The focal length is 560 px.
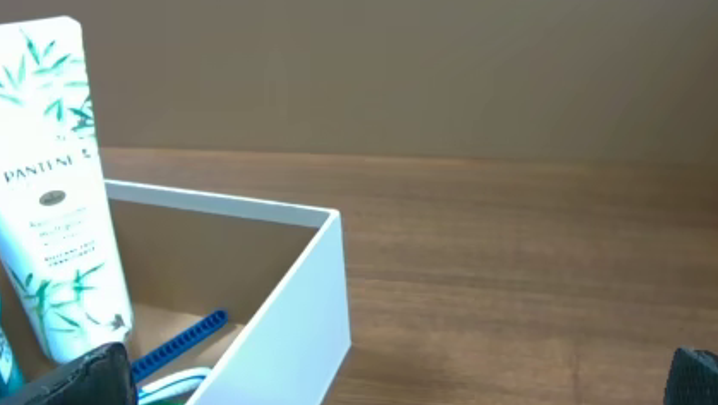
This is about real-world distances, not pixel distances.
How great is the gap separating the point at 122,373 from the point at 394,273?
13.85 inches

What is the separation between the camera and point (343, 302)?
0.350 metres

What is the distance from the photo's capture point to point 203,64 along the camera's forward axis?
24.31 inches

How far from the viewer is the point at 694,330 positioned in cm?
36.0

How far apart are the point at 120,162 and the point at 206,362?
36.7cm

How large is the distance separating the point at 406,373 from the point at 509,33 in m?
0.357

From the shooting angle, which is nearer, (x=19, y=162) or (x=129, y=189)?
(x=19, y=162)

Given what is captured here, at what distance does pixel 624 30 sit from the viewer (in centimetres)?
51.8

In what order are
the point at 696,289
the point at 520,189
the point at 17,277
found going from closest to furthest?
the point at 17,277 → the point at 696,289 → the point at 520,189

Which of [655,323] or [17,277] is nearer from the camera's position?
[17,277]

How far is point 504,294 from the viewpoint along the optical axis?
0.408m

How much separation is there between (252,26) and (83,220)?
33.5 cm

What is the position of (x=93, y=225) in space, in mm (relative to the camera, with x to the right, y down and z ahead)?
(-143, 12, 319)

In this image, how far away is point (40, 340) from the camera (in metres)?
0.334

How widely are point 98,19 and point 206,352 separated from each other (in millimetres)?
418

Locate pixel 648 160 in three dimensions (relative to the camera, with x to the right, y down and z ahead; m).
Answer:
(0.321, -0.046, 0.583)

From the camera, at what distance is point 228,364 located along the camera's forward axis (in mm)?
229

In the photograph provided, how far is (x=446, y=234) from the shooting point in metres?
0.484

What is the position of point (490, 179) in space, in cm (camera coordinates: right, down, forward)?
(13.9, -2.4, 57.3)

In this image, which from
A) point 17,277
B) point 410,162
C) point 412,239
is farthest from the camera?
point 410,162

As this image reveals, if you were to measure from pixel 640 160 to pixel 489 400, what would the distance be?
0.386 m

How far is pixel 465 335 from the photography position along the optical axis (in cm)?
37.3

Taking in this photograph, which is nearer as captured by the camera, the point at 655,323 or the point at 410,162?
the point at 655,323
